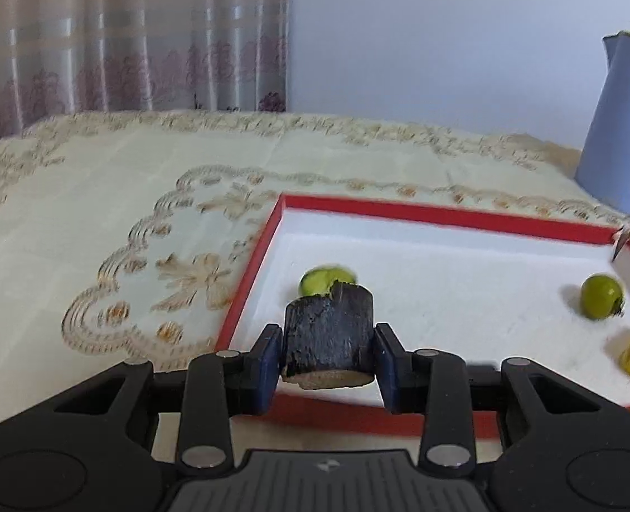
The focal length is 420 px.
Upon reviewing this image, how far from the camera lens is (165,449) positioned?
174 mm

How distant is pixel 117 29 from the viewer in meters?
0.793

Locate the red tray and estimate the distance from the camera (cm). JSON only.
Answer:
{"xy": [442, 215], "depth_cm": 32.1}

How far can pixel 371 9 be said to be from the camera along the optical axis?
106.5cm

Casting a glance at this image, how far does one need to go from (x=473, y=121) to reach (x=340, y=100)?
0.423 meters

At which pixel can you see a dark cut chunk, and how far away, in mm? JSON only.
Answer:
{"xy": [329, 334], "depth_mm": 131}

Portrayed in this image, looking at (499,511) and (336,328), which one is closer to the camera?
(499,511)

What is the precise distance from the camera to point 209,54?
1.059 meters

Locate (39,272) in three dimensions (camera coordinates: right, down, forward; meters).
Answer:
(-0.219, 0.016, 0.279)

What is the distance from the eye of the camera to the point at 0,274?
27.2 cm

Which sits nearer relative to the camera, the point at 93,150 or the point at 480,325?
the point at 480,325

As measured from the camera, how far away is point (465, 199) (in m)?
0.406

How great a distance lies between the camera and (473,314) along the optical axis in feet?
0.869

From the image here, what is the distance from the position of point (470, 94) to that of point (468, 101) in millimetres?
22

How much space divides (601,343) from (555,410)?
220 millimetres

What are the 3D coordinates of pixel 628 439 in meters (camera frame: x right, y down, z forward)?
(0.056, 0.035, 0.054)

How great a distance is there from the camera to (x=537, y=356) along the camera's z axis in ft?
0.768

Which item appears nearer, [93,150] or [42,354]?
[42,354]

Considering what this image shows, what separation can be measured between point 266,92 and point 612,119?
3.675ft
